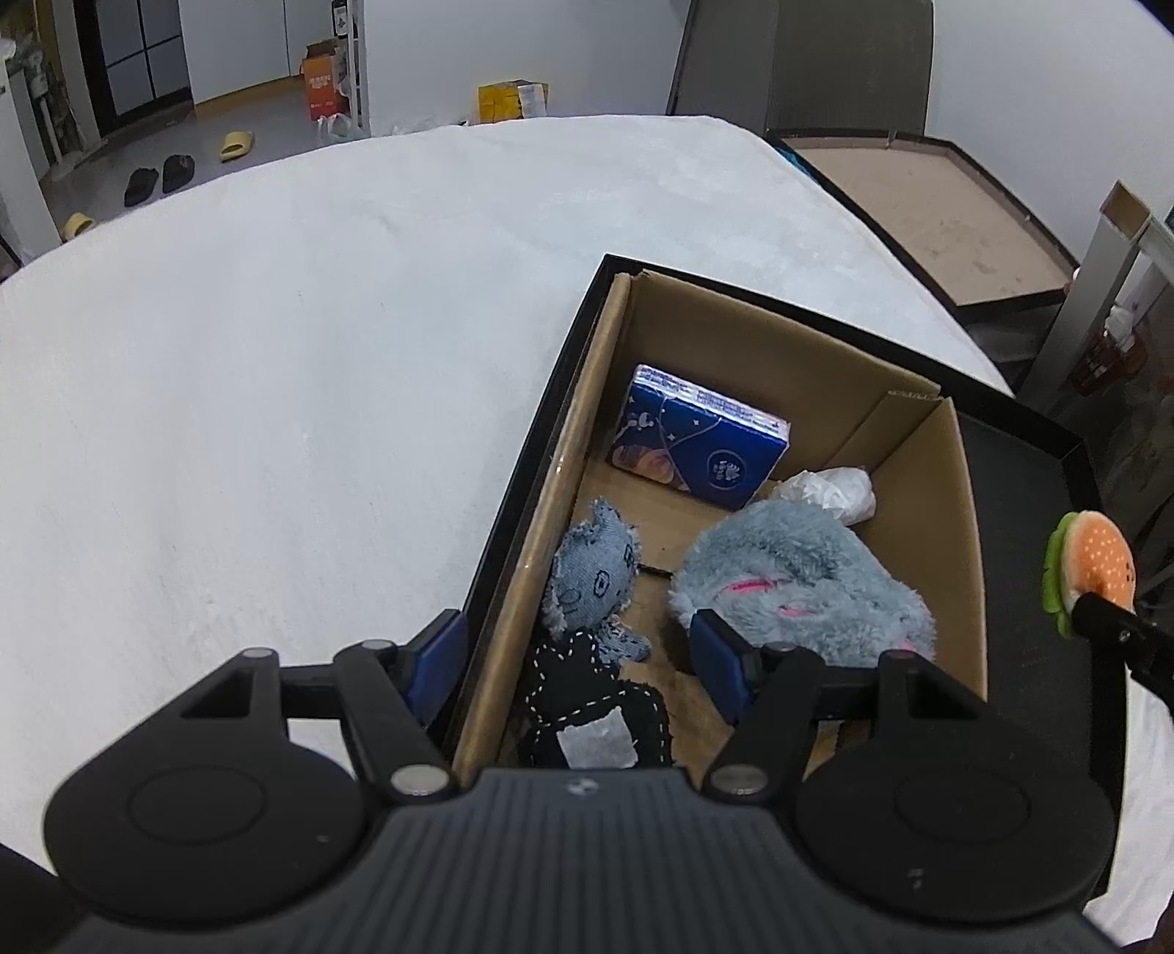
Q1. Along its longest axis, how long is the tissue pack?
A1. about 2.7 inches

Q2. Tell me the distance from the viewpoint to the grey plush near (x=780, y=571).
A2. about 7.1 inches

